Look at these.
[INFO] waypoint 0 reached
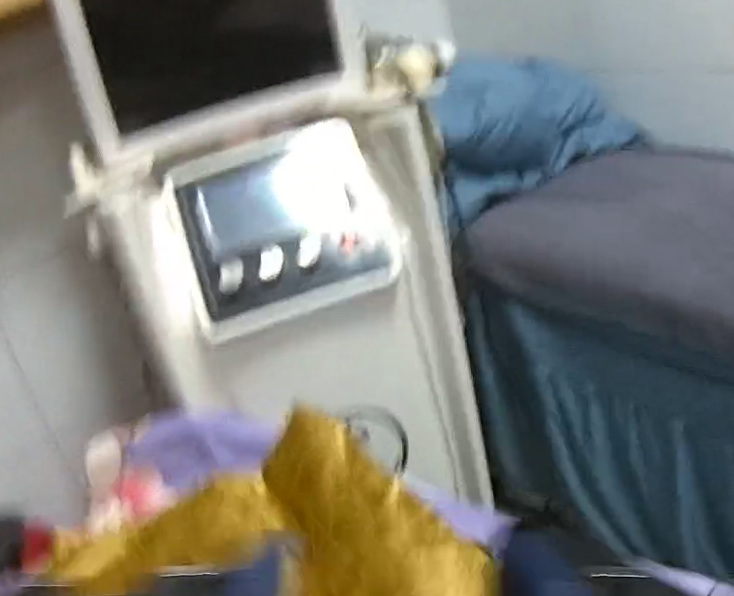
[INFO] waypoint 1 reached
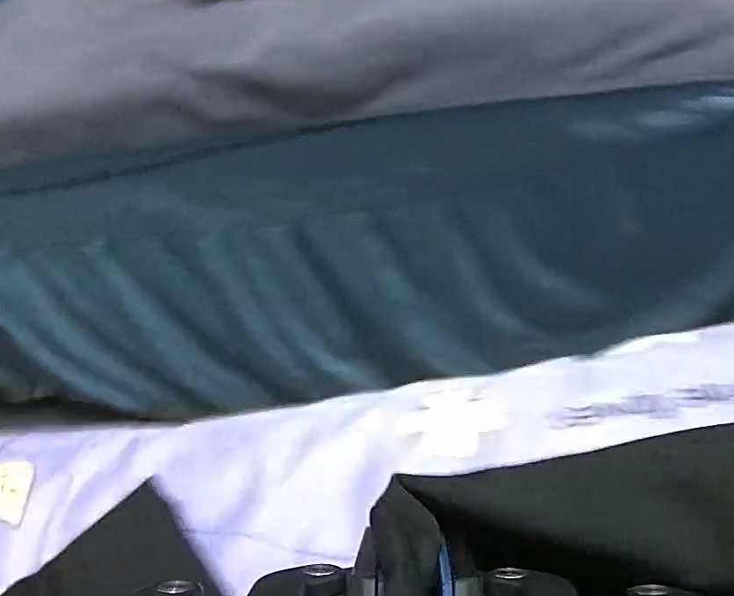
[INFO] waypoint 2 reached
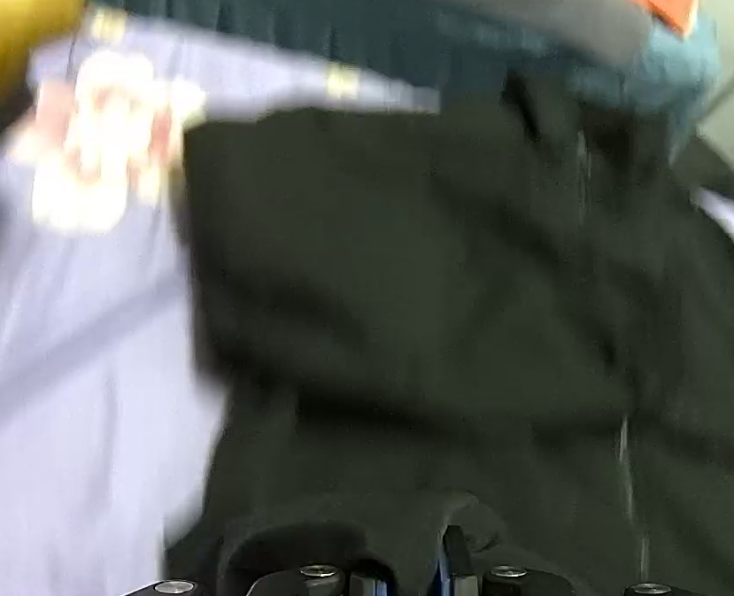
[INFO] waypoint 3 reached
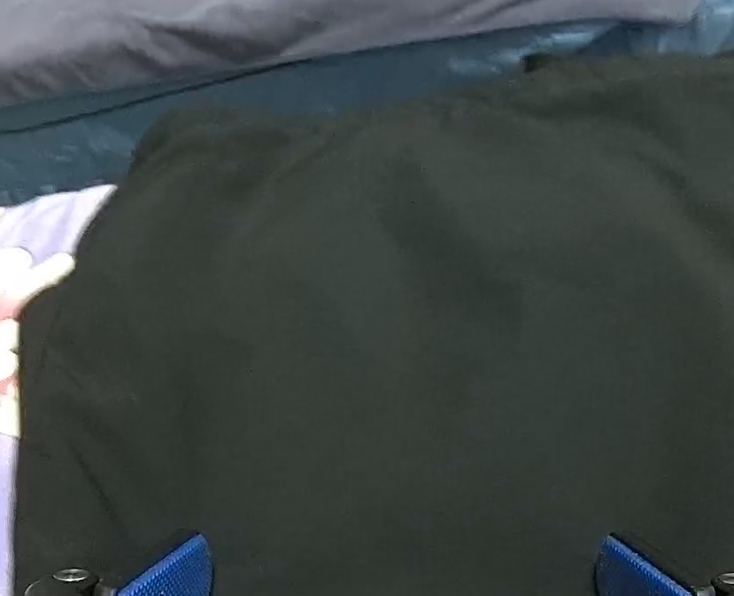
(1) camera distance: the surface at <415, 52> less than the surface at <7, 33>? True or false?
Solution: true
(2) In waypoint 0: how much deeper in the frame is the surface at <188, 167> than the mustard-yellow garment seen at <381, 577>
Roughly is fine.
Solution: approximately 51 cm
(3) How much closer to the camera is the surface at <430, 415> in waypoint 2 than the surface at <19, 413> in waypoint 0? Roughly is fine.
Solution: 65 cm
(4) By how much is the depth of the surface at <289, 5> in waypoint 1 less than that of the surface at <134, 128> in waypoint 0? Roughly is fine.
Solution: 15 cm
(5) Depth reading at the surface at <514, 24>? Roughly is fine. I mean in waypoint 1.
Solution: approximately 53 cm
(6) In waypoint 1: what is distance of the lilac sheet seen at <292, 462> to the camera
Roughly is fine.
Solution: approximately 27 cm
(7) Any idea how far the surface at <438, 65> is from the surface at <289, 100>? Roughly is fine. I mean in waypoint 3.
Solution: approximately 18 cm
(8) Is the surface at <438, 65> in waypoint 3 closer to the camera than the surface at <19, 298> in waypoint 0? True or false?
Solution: true
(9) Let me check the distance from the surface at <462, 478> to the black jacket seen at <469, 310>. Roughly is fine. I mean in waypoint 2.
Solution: approximately 11 cm
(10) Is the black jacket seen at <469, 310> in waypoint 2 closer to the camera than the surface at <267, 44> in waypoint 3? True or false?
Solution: true
